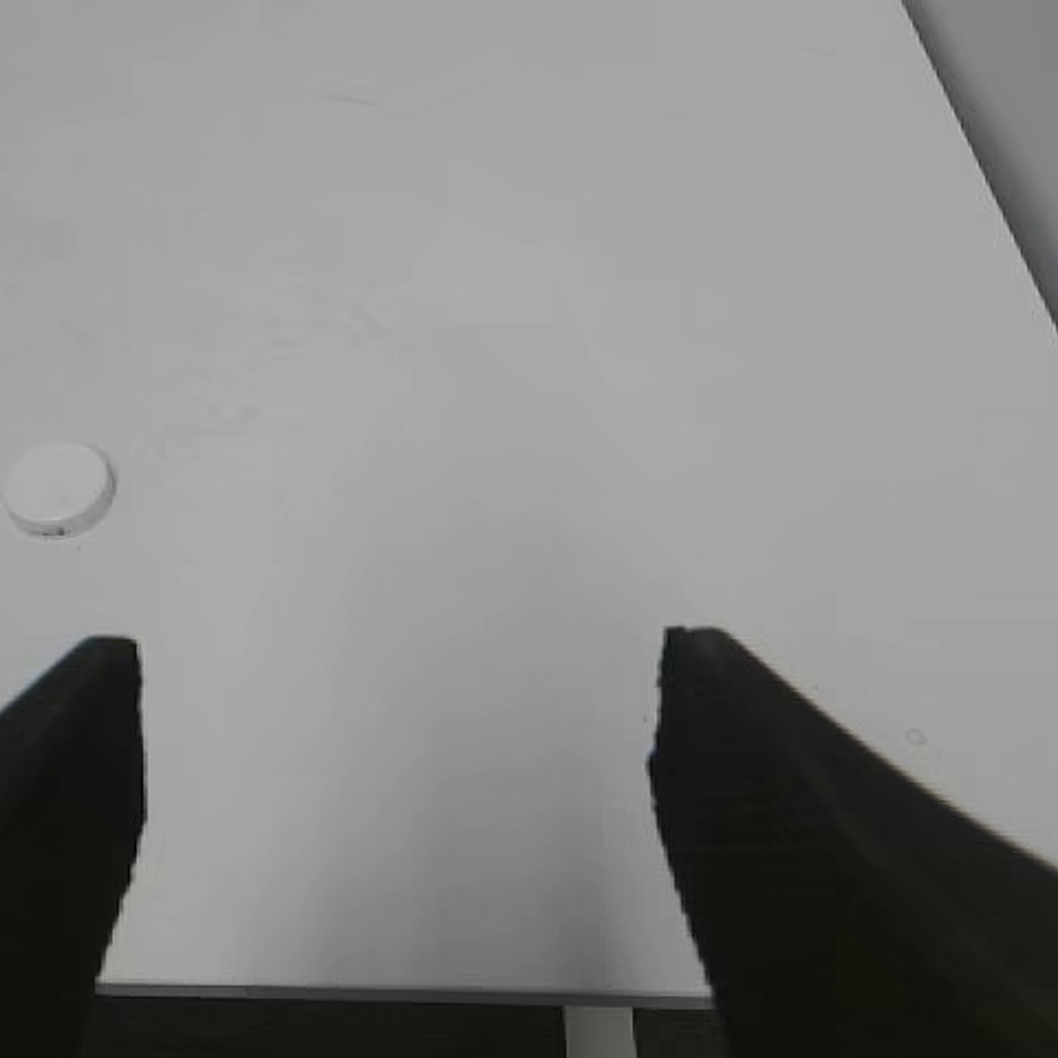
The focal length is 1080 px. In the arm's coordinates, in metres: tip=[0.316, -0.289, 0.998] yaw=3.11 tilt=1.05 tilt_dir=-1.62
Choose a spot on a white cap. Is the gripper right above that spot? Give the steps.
White cap: pixel (62, 483)
Spot straight below the gripper: (371, 1050)
Gap right in the picture ≈ -0.117 m
Gap up in the picture ≈ 0.192 m
Picture right, in the arm's axes = (cos(yaw), sin(yaw)) = (cos(3.11), sin(3.11)) = (-1.000, 0.032)
Picture up, in the arm's axes = (-sin(yaw), cos(yaw)) = (-0.032, -1.000)
Move = gap right × picture right + gap up × picture up = -0.117 × (-1.000, 0.032) + 0.192 × (-0.032, -1.000) = (0.111, -0.196) m
Target = tip + move = (0.316, -0.289) + (0.111, -0.196) = (0.427, -0.485) m
Distance to move = √(0.111² + (-0.196)²) = 0.225 m
Lined up (within 0.02 m)? 0.225 ≥ 0.02, so no
